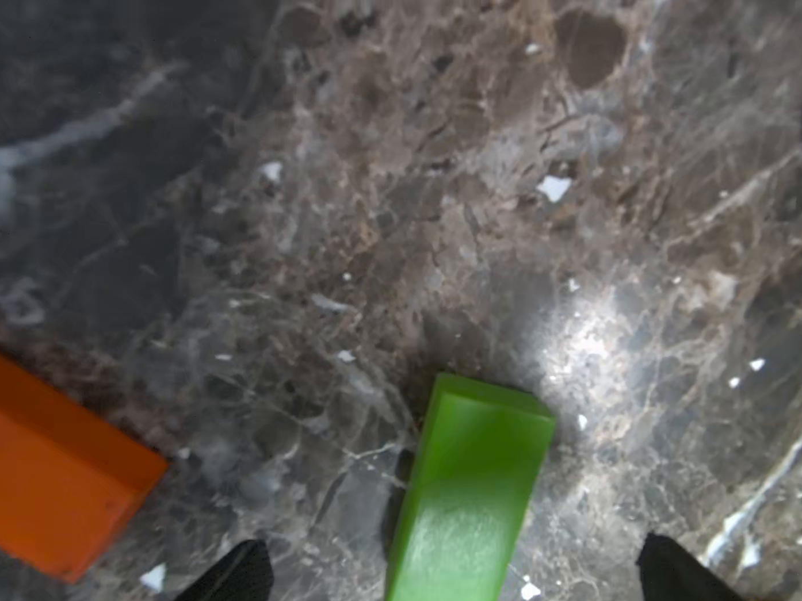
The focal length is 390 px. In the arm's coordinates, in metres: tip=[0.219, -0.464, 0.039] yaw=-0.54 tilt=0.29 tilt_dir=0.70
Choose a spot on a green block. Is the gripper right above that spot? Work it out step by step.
Green block: pixel (472, 508)
Where the gripper would land: (448, 543)
Gap right in the image ≈ 0.007 m
Gap up in the image ≈ 0.009 m
Image right, in the arm's axes = (cos(yaw), sin(yaw)) = (cos(-0.54), sin(-0.54)) = (0.858, -0.514)
Image up, in the arm's axes = (-sin(yaw), cos(yaw)) = (0.514, 0.858)
Move = gap right × image right + gap up × image up = 0.007 × (0.858, -0.514) + 0.009 × (0.514, 0.858) = (0.011, 0.004) m
New position = tip + move = (0.219, -0.464) + (0.011, 0.004) = (0.230, -0.460) m
Distance to move = √(0.011² + 0.004²) = 0.012 m
Lined up (within 0.02 m)? 0.012 < 0.02, so yes
